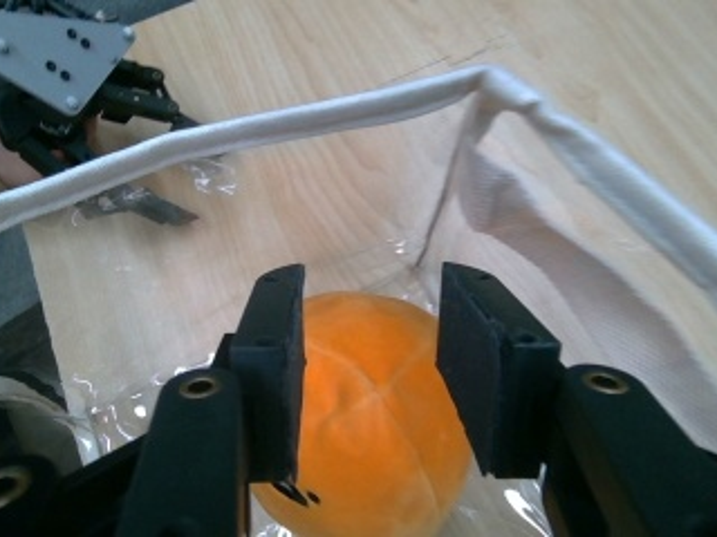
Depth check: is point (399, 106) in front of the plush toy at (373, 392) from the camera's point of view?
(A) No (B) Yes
B
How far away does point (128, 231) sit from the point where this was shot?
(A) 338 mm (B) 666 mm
A
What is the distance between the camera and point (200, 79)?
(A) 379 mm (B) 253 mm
A
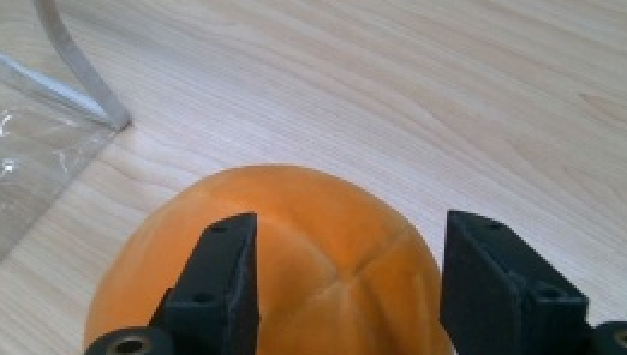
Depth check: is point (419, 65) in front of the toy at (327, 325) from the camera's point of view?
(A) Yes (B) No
B
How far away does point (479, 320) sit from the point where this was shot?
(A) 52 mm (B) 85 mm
B
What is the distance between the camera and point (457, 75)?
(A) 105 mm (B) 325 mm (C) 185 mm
B
